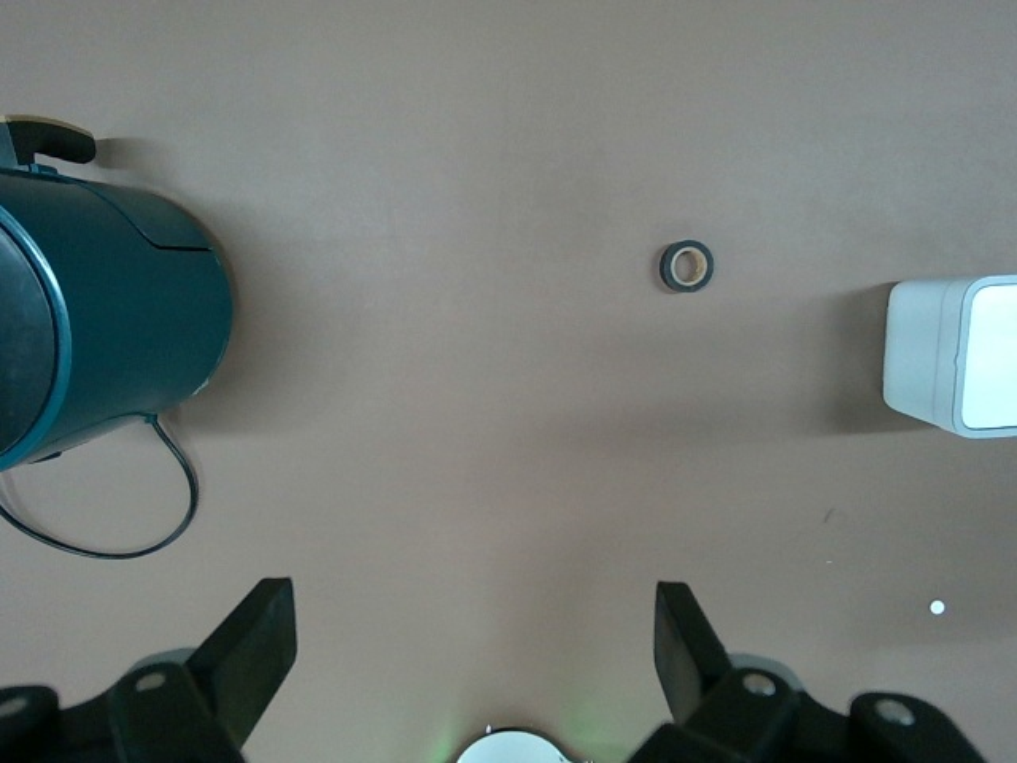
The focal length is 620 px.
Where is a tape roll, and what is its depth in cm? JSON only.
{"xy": [687, 261], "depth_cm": 64.7}
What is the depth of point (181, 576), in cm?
69.5
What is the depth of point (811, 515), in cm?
70.5
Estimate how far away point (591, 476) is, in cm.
68.8
